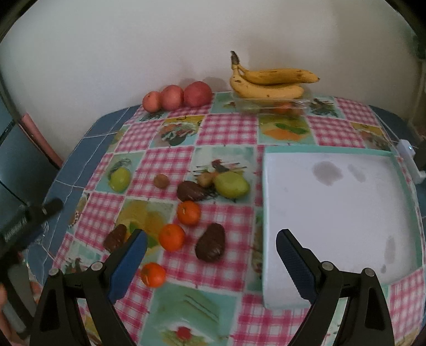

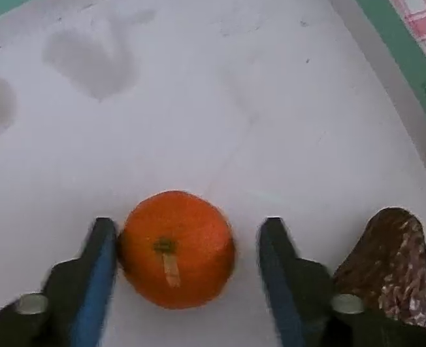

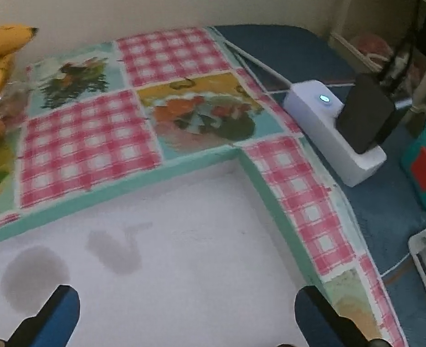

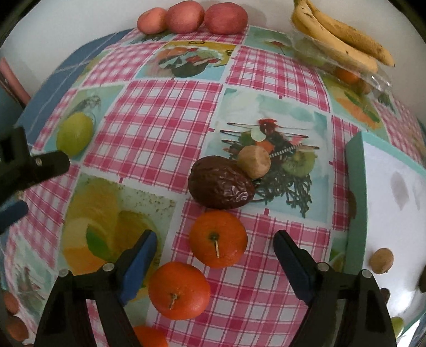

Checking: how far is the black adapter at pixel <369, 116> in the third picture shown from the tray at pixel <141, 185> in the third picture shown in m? In the real scene, the black adapter at pixel <369, 116> in the third picture shown and the tray at pixel <141, 185> in the third picture shown are separated by 0.180 meters, point to point.
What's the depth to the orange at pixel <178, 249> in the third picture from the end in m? Relative to the camera, the orange at pixel <178, 249> in the third picture from the end sits at a depth of 0.105 meters.
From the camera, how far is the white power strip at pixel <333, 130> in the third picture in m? Along the camera's viewing axis, the white power strip at pixel <333, 130> in the third picture is 0.232 meters out.
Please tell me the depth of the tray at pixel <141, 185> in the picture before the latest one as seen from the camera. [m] From where the picture was taken, the tray at pixel <141, 185> in the picture before the latest one is about 0.180 meters away.
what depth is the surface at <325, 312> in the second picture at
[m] The camera depth at the surface at <325, 312> in the second picture is 0.077 meters.
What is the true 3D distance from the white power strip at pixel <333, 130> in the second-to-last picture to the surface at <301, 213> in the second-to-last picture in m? The segment joining the white power strip at pixel <333, 130> in the second-to-last picture and the surface at <301, 213> in the second-to-last picture has a length of 0.085 meters.
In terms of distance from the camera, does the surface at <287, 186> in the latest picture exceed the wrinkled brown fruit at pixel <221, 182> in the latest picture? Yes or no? yes
